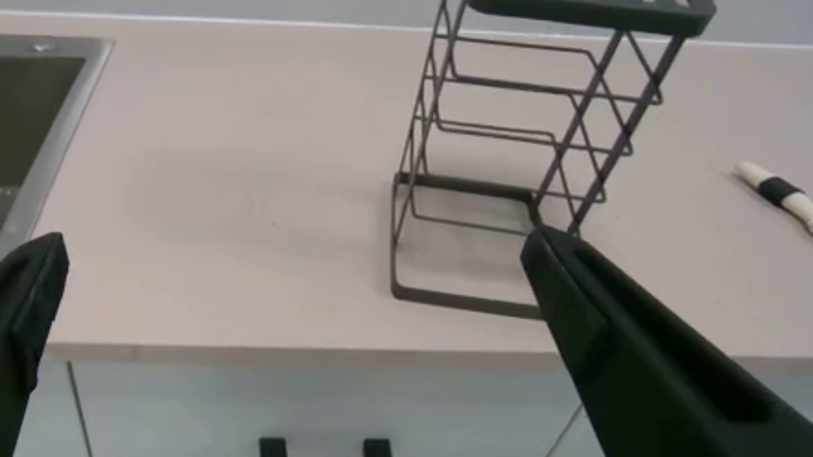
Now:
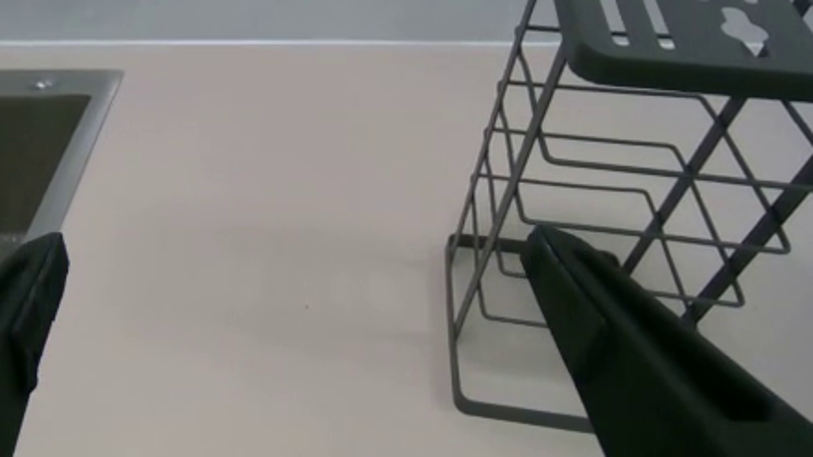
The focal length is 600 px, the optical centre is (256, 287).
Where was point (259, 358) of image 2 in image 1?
[233, 257]
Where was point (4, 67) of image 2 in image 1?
[4, 33]
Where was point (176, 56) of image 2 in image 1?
[161, 30]
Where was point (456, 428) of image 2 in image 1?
[391, 309]
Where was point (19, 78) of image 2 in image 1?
[18, 41]
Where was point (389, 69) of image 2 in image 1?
[351, 49]
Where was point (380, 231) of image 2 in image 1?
[337, 170]
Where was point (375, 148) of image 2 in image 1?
[335, 109]
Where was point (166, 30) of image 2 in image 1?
[153, 8]
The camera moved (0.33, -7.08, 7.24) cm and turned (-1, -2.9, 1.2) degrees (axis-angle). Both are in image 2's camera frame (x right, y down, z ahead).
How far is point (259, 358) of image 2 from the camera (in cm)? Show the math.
Match in image 1: (233, 257)
Lens distortion: small
Without the rotation = (233, 257) rotated by (1, 2.9, -1.2) degrees = (263, 247)
Parallax in y = 247 − 358 = -111 px
Pixels from centre = 247 − 287 = -40 px
Depth = (focal length × move down − pixels from centre × move ahead) ÷ parallax = (600 × (-7.08) − (-40) × 7.24) ÷ (-111) = (-4248 − (-289.6)) ÷ (-111) = -3958.4 ÷ (-111) = 35.7 cm
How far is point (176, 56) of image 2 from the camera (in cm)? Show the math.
Match in image 1: (161, 30)
Lens distortion: small
Without the rotation = (161, 30) rotated by (1, 2.9, -1.2) degrees = (186, 21)
Parallax in y = 21 − 56 = -35 px
Pixels from centre = 21 − 287 = -266 px
Depth = (focal length × move down − pixels from centre × move ahead) ÷ parallax = (600 × (-7.08) − (-266) × 7.24) ÷ (-35) = (-4248 − (-1925.84)) ÷ (-35) = -2322.16 ÷ (-35) = 66.3 cm
